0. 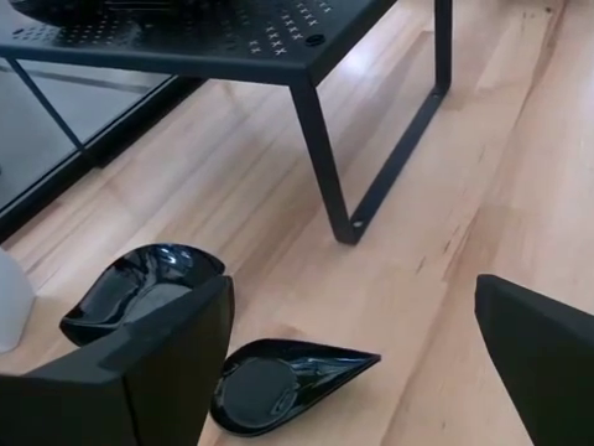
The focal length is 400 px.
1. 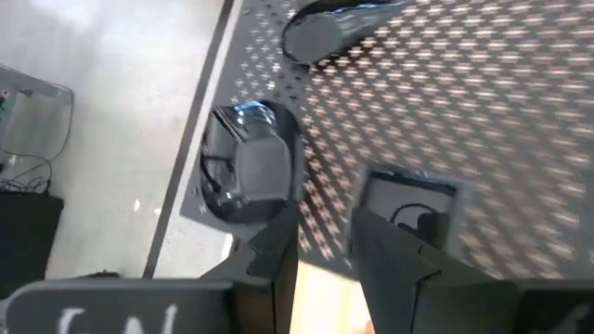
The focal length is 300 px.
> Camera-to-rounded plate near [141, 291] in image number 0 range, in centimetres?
27.9
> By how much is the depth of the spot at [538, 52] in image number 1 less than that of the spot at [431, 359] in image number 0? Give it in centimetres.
5.4
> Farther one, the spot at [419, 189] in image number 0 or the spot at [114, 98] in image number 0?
spot at [114, 98] in image number 0
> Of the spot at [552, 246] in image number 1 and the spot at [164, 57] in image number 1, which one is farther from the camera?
spot at [164, 57] in image number 1
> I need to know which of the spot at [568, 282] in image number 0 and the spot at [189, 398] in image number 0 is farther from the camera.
spot at [568, 282] in image number 0
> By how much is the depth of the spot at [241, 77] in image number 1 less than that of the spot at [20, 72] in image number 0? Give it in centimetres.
11.6
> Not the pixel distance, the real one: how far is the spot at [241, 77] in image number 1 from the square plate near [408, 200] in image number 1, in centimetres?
16.3
